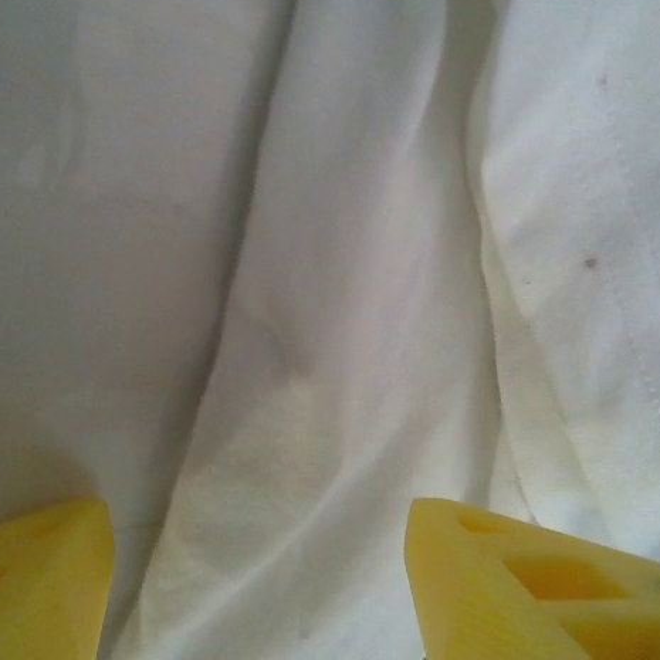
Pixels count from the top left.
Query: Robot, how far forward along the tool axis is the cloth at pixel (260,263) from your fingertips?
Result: About 0.014 meters, forward only.
